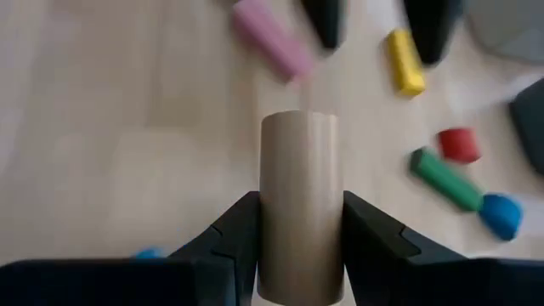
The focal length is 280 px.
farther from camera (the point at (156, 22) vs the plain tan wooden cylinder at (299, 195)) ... The point at (156, 22)
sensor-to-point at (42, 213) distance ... 14 cm
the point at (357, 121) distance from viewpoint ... 25 cm
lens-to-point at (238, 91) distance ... 21 cm
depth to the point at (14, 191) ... 14 cm
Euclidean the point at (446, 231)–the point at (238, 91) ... 22 cm
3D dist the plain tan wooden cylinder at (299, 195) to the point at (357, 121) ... 18 cm
